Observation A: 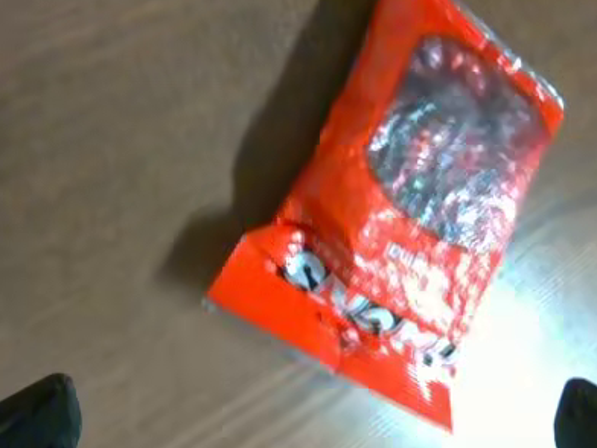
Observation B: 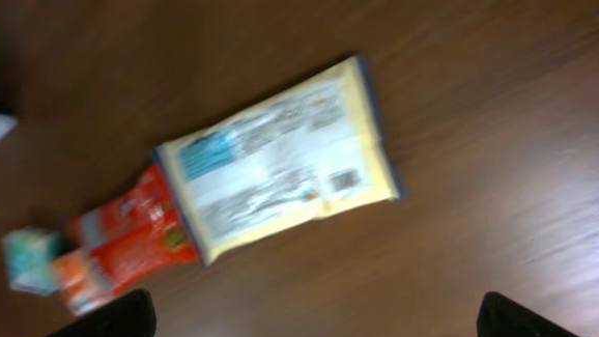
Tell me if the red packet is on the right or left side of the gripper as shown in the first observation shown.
Right.
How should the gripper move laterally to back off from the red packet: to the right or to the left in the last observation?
Right.
